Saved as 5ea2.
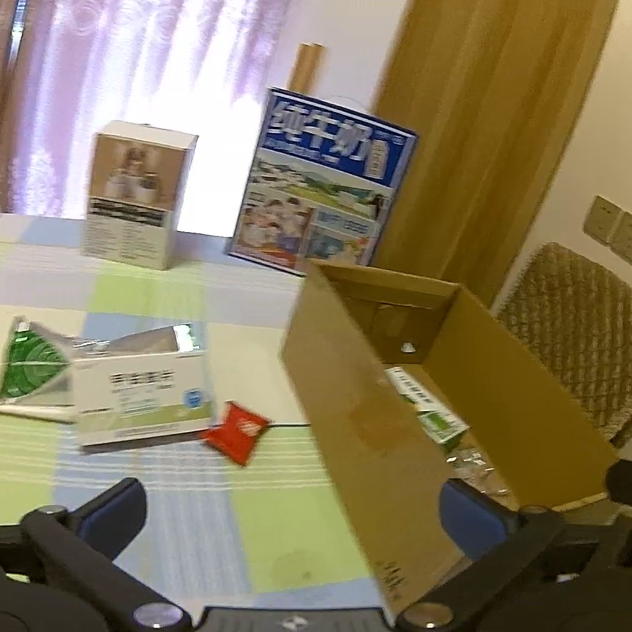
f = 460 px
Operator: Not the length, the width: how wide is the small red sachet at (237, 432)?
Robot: 3.7 centimeters
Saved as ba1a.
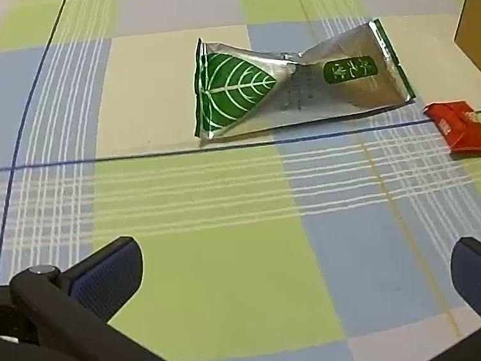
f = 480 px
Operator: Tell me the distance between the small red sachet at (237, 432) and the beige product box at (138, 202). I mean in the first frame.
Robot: 34.7 centimeters
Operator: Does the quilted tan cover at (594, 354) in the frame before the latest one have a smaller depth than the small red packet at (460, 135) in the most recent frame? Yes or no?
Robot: No
